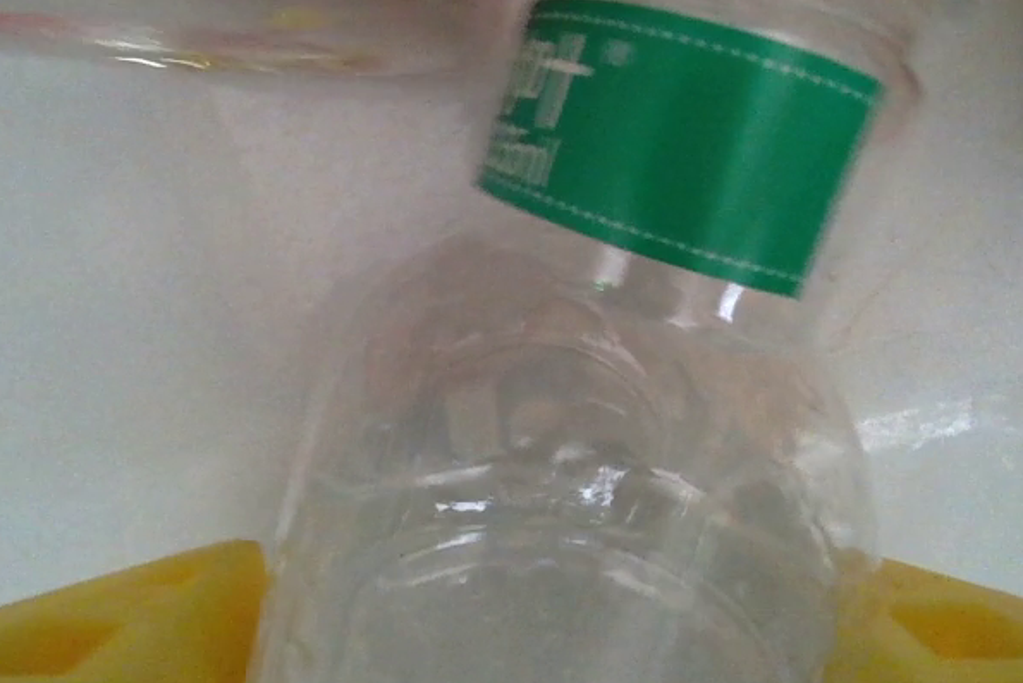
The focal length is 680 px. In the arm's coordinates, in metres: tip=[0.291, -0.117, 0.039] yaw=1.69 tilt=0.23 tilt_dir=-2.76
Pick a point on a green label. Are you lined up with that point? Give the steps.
Green label: at (693, 143)
Where the gripper would land: (505, 570)
Offset right in the image: about 0.022 m
Offset up in the image: about 0.057 m
Image right, in the arm's axes = (cos(yaw), sin(yaw)) = (cos(1.69), sin(1.69)) = (-0.119, 0.993)
Image up, in the arm's axes = (-sin(yaw), cos(yaw)) = (-0.993, -0.119)
Move = offset right * image right + offset up * image up = 0.022 * (-0.119, 0.993) + 0.057 * (-0.993, -0.119) = (-0.059, 0.015) m
Target = tip + move = (0.291, -0.117) + (-0.059, 0.015) = (0.232, -0.102) m
Distance to move = sqrt((-0.059)^2 + 0.015^2) = 0.061 m
Lined up (within 0.02 m)? 0.061 >= 0.02, so no
